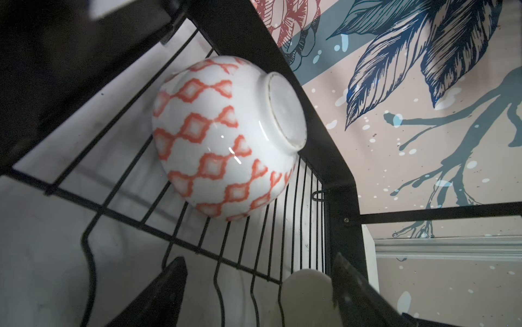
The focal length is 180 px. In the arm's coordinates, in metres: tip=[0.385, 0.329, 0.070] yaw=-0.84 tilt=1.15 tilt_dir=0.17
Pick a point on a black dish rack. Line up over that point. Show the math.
Black dish rack: at (229, 23)
Where the gripper would land: (193, 261)
Error right in the picture ~ -0.027 m (as if seen from straight overhead; perspective puts the point's pixel right of the landing spot)
Error up in the picture ~ 0.157 m
Picture right, in the arm's axes = (cos(yaw), sin(yaw)) = (cos(-0.84), sin(-0.84)) = (0.667, -0.745)
Picture up, in the arm's axes = (-sin(yaw), cos(yaw)) = (0.745, 0.667)
Move = error right * picture right + error up * picture up = -0.027 * (0.667, -0.745) + 0.157 * (0.745, 0.667) = (0.099, 0.125) m
Target = tip + move = (0.385, 0.329) + (0.099, 0.125) = (0.484, 0.454) m
Distance to move = sqrt(0.099**2 + 0.125**2) = 0.159 m
Lined up already (within 0.02 m)? 0.159 >= 0.02, so no
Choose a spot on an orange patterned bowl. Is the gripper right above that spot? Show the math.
Orange patterned bowl: at (229, 125)
Where the gripper would land: (193, 261)
Error right in the picture ~ -0.028 m (as if seen from straight overhead; perspective puts the point's pixel right of the landing spot)
Error up in the picture ~ 0.063 m
Picture right, in the arm's axes = (cos(yaw), sin(yaw)) = (cos(-0.84), sin(-0.84)) = (0.667, -0.745)
Picture up, in the arm's axes = (-sin(yaw), cos(yaw)) = (0.745, 0.667)
Move = error right * picture right + error up * picture up = -0.028 * (0.667, -0.745) + 0.063 * (0.745, 0.667) = (0.028, 0.063) m
Target = tip + move = (0.385, 0.329) + (0.028, 0.063) = (0.413, 0.392) m
Distance to move = sqrt(0.028**2 + 0.063**2) = 0.069 m
Lined up (within 0.02 m)? 0.069 >= 0.02, so no
